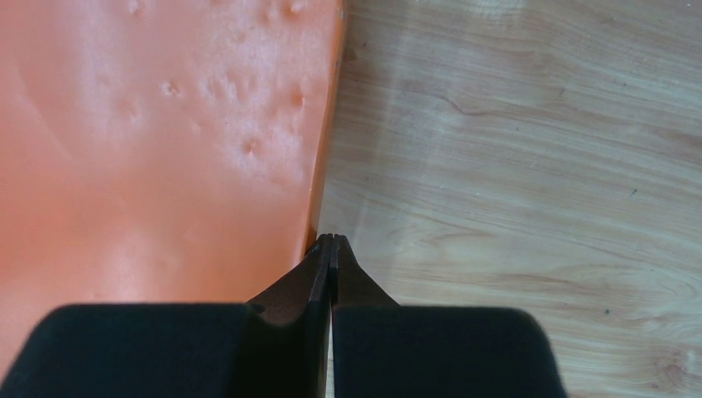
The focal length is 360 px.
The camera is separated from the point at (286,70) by 135 millimetres.
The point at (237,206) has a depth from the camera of 143 millimetres.
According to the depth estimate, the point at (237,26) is 131 millimetres from the camera.
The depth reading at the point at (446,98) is 161 millimetres.
